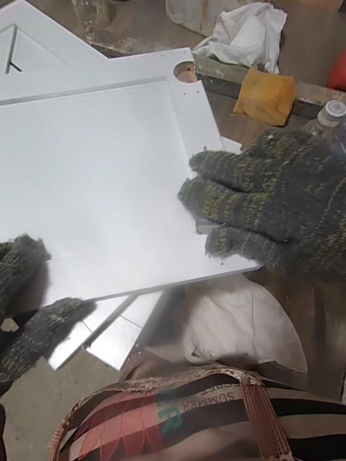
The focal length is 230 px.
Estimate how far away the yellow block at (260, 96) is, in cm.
49.9
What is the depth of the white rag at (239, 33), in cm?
54.0
